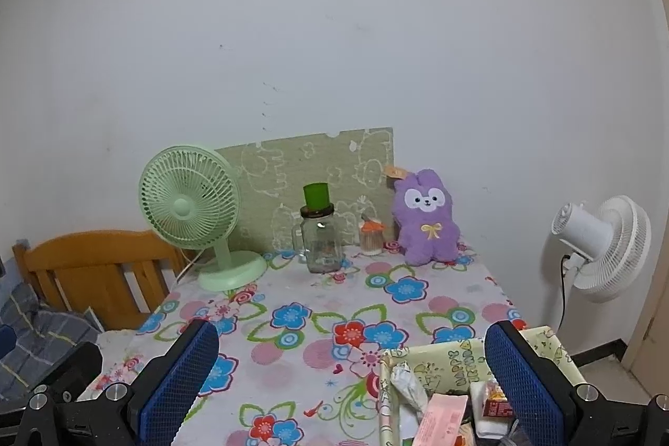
Question: When the white fan is moved to the pale yellow fabric box near (445, 367), is the motion up or down in the image?
Answer: down

Question: When the purple plush bunny is moved to the white fan, does it go right or left in the photo?
Answer: right

Question: In image coordinates, is the white fan located right or left of the pale yellow fabric box near (445, 367)?
Answer: right

Question: Would the gripper, opening to 5.1 cm, be too small for the purple plush bunny?
Answer: Yes.

Question: Quick one: is the white fan farther from the lens than the pale yellow fabric box near (445, 367), or closer?
Answer: farther

